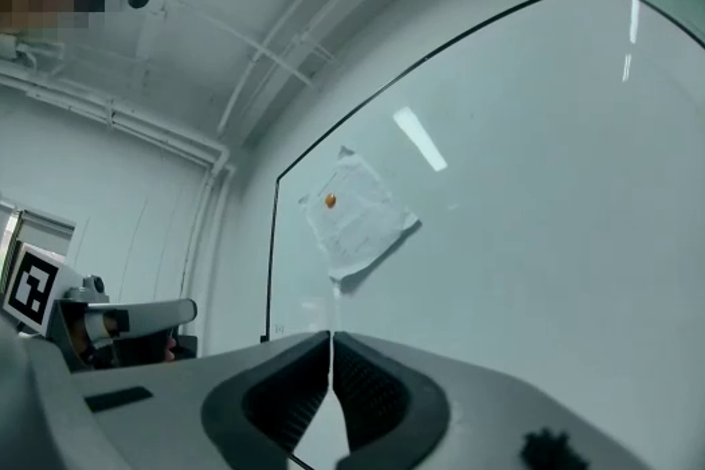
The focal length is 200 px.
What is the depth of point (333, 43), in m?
1.664
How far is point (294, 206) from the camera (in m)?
0.623
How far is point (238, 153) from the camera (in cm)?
258.7
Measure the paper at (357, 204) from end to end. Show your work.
Physical span ≈ 20.1 cm
Edge pixels: (318, 242), (382, 182)
Apparent span = √((382 - 318)² + (242 - 182)²) = 88 px
